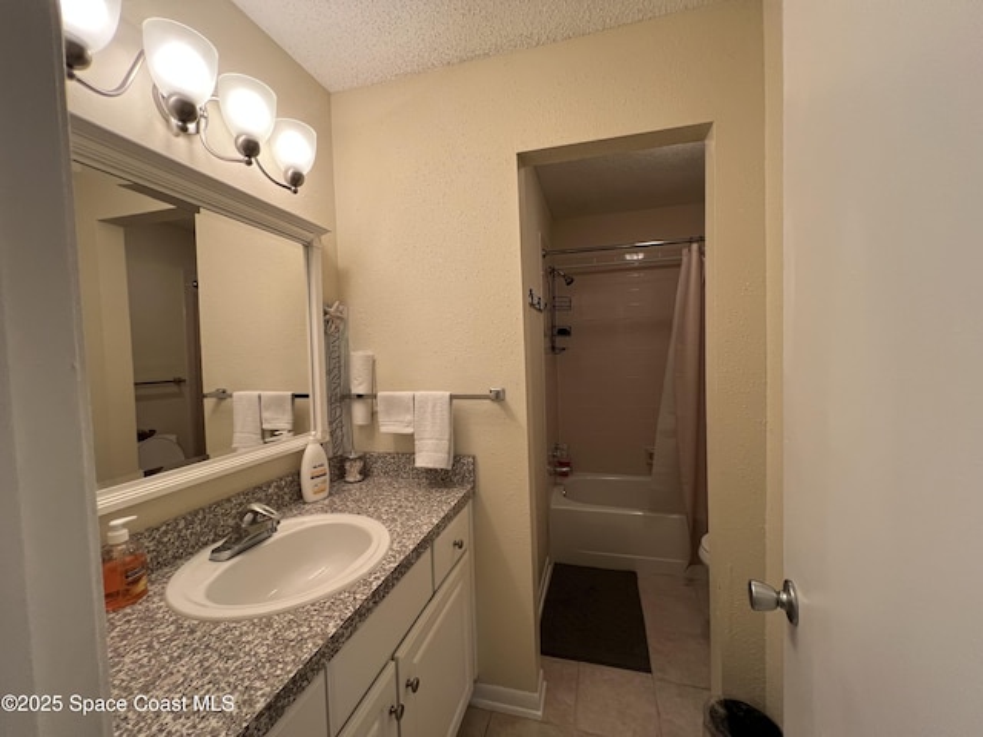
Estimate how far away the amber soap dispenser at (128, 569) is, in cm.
75.2
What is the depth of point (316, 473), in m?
1.271
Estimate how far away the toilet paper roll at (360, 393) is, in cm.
145.1
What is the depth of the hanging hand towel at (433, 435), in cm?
135.2
